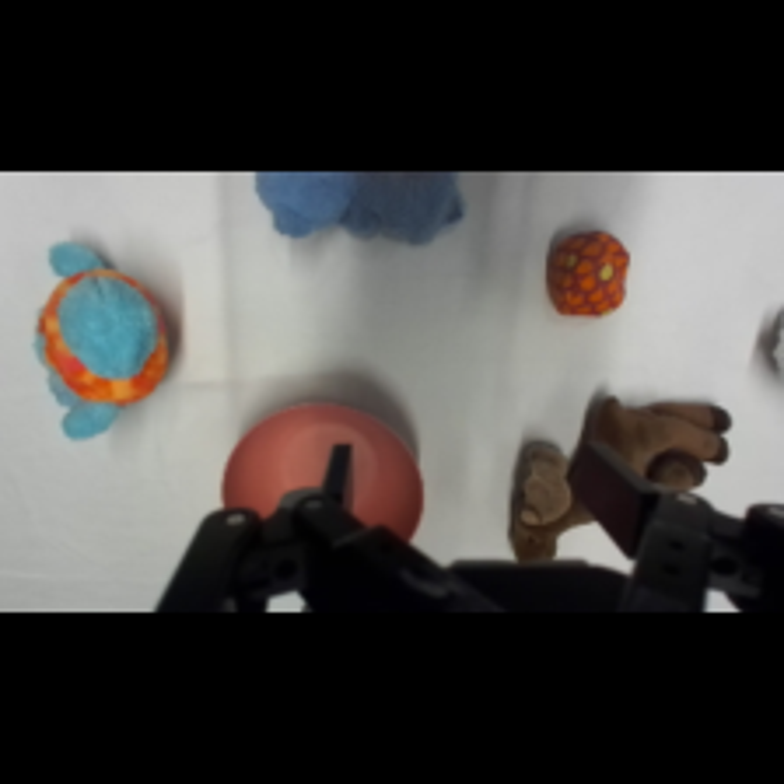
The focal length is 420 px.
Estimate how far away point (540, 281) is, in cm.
37.6
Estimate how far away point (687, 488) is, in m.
0.396
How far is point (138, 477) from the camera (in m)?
0.428
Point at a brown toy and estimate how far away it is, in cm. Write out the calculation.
Location: (586, 274)
Edge pixels: (582, 312), (592, 232)
Apparent size = √((592 − 582)² + (312 − 232)²) = 81 px
Physical size ≈ 6.0 cm
Distance = focal length × physical size / apparent size = 420 × 6.0 / 81 = 31.1 cm
